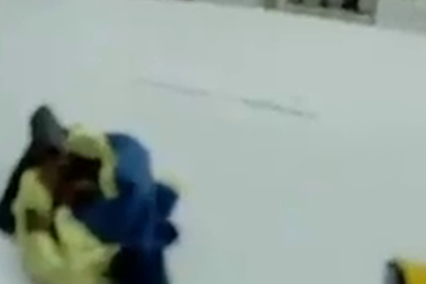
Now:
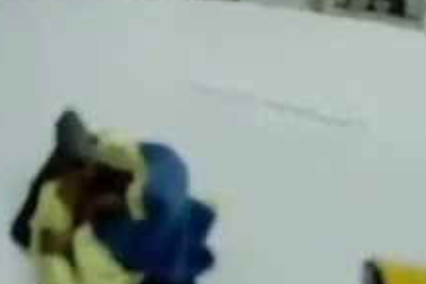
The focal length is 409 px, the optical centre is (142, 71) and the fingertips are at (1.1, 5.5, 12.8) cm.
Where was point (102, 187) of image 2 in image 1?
[76, 174]
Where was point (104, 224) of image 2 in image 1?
[80, 205]
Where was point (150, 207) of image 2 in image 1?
[121, 187]
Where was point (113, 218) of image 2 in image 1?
[88, 199]
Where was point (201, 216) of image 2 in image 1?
[165, 197]
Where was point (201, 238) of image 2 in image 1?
[166, 215]
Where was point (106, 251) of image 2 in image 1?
[83, 228]
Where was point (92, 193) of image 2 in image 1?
[68, 179]
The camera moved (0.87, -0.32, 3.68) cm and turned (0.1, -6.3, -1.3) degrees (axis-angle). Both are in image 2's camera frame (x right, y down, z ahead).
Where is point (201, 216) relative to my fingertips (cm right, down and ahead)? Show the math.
Match in image 1: (165, 197)
Lens distortion: too large to triangulate
Depth by eye ≈ 28.6 cm
Right of the camera ≈ 4.3 cm
Down from the camera ≈ 10.7 cm
Offset = (right, down, depth) − fingertips = (4.3, 10.7, 28.6) − (1.1, 5.5, 12.8) = (3.2, 5.2, 15.8) cm
Between the fingers? no
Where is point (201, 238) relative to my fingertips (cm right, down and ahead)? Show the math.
Match in image 1: (166, 215)
Lens distortion: too large to triangulate
Depth by eye ≈ 27.9 cm
Right of the camera ≈ 4.3 cm
Down from the camera ≈ 12.2 cm
Offset = (right, down, depth) − fingertips = (4.3, 12.2, 27.9) − (1.1, 5.5, 12.8) = (3.2, 6.7, 15.1) cm
Between the fingers? no
